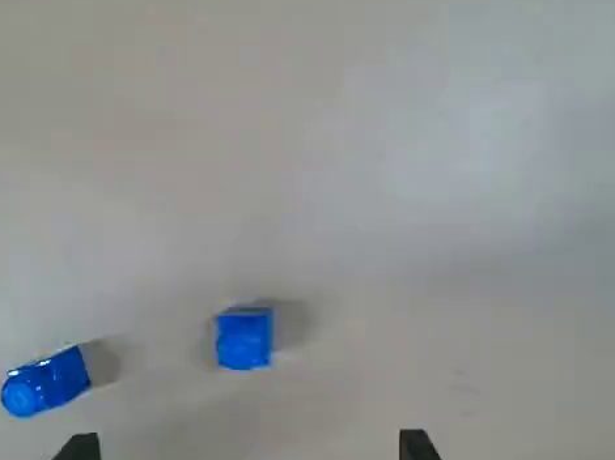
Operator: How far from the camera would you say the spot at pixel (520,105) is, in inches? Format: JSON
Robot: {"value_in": 14.3}
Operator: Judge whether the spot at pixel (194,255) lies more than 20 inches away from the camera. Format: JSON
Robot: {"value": false}
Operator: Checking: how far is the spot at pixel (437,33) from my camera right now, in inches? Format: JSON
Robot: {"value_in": 14.4}
